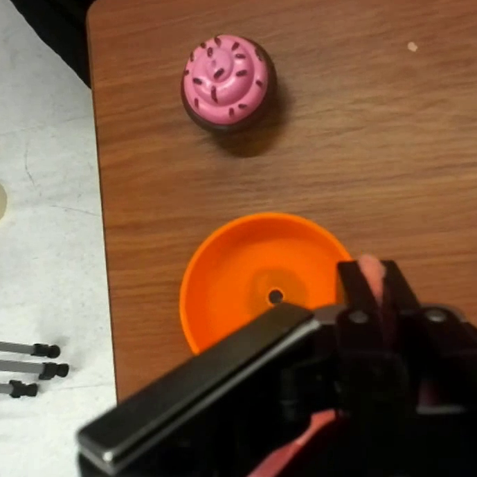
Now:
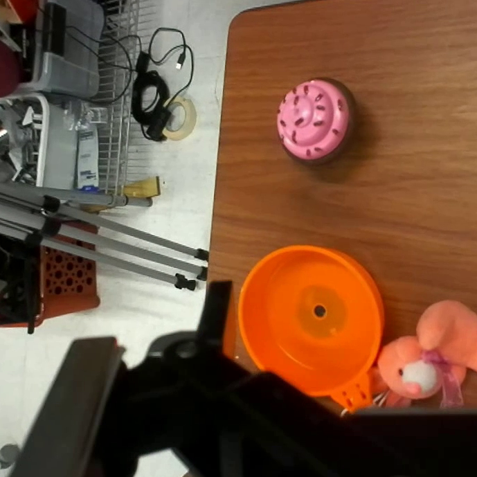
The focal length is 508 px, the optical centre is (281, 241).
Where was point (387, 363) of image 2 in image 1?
hidden
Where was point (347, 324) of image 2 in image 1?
[309, 301]
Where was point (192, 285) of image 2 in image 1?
[33, 390]
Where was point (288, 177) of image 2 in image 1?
[197, 162]
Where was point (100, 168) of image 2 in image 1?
out of view
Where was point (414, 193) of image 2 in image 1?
[346, 146]
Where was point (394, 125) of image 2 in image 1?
[308, 83]
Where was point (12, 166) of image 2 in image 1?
out of view
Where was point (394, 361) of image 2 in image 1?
hidden
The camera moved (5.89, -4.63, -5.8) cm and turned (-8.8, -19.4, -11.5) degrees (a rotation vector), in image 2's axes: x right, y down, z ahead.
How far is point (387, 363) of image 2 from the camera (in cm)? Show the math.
In image 1: hidden, so can't triangulate
Estimated depth ≈ 27.7 cm
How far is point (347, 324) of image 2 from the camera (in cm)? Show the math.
In image 1: (309, 301)
Lens distortion: small
With the camera's turn undone = (309, 301) rotated by (8.8, 19.4, 11.5) degrees = (484, 247)
Shift in x = 484 − 347 = 137 px
Pixels from centre = 484 − 281 = 203 px
Depth = (focal length × move right − pixels from centre × move ahead) ÷ shift = (508 × 5.89 − 203 × (-5.8)) ÷ 137 = (2992.12 − (-1177.4)) ÷ 137 = 4169.52 ÷ 137 = 30.4 cm
